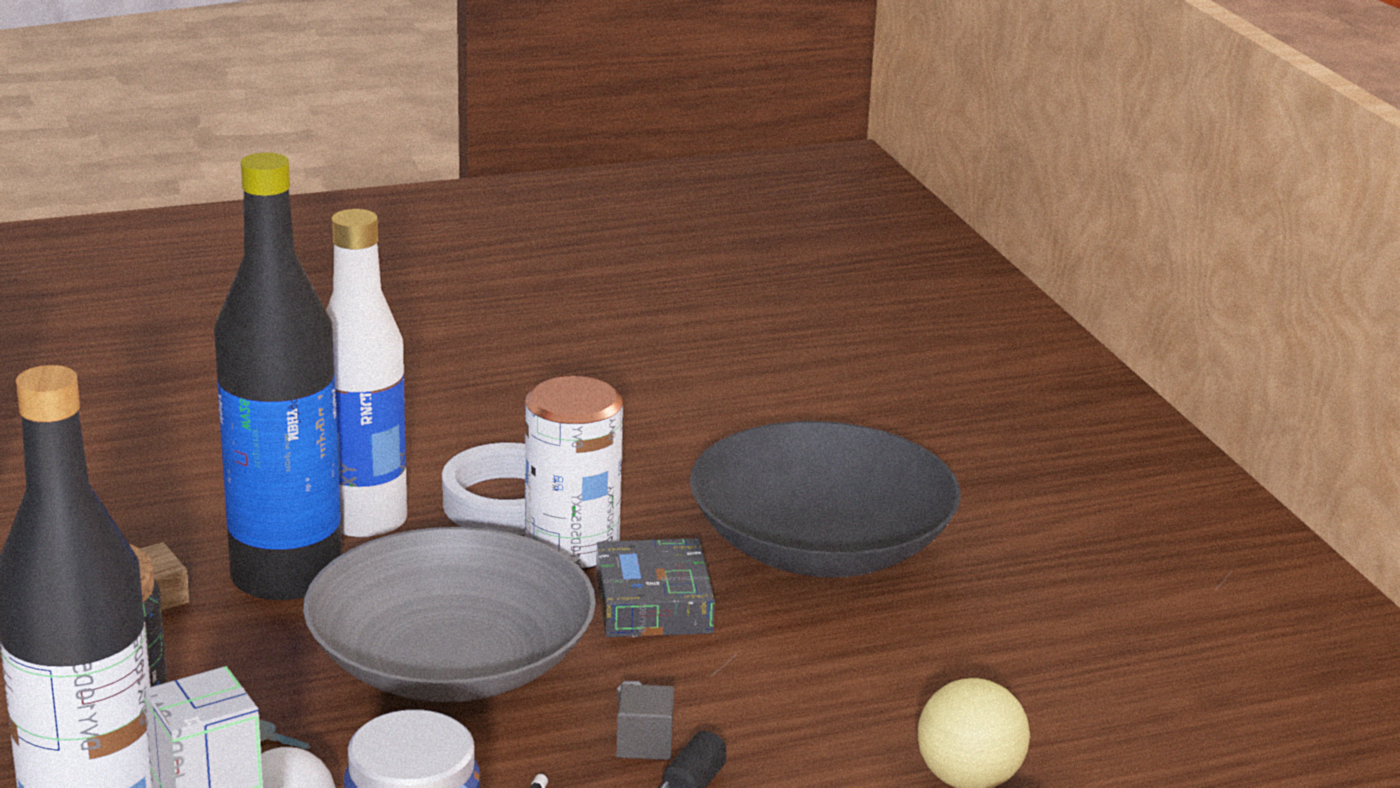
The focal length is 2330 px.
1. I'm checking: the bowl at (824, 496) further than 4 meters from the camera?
no
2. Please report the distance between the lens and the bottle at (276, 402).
1.5 meters, roughly.
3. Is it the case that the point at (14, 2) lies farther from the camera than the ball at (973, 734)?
yes
